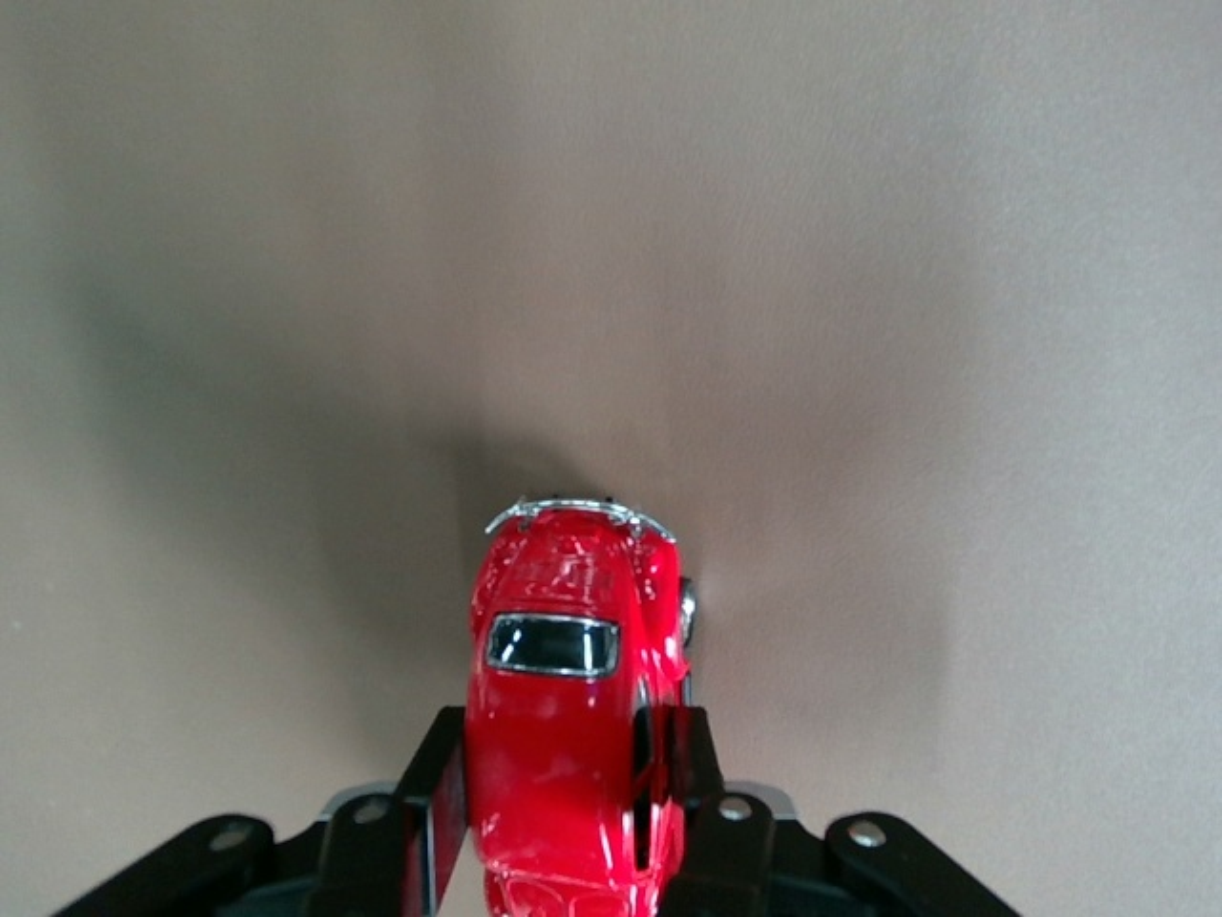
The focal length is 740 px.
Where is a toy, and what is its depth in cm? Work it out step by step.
Location: (583, 602)
Endpoints: (466, 705), (669, 713)
Span in the image = sqrt((669 - 466)**2 + (713 - 705)**2) = 203 px
Real span ~ 3.8 cm
Depth = focal length * real span / span in the image = 740 * 3.8 / 203 = 13.9 cm
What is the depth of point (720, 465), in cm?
15.4
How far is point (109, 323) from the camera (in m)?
0.187
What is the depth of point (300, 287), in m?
0.170
